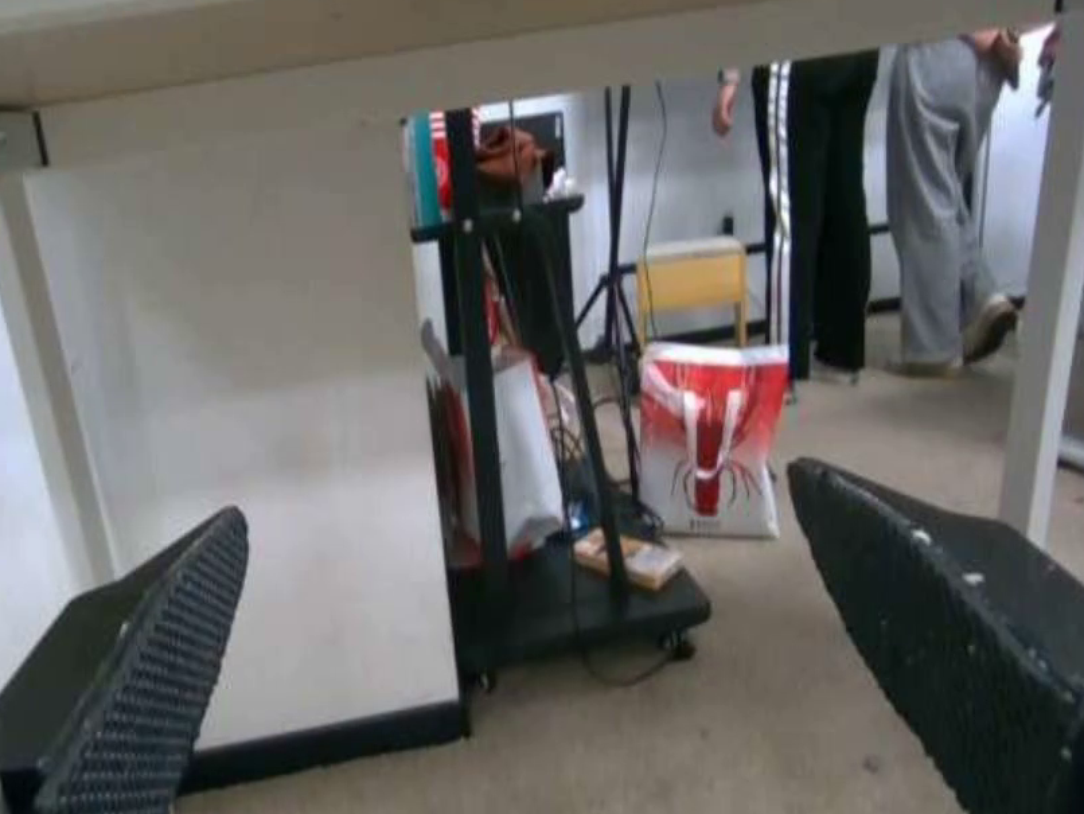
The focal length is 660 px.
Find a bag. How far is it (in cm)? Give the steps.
Position in the image: (712, 398)
Edges: (641, 438), (770, 441)
Apparent size = sqrt((770 - 641)**2 + (441 - 438)**2) = 129 px
Real size ~ 25.8 cm
Distance = focal length * real size / apparent size = 660 * 25.8 / 129 = 132.0 cm
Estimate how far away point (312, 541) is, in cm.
91.3
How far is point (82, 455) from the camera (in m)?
0.786
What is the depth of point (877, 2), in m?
0.712
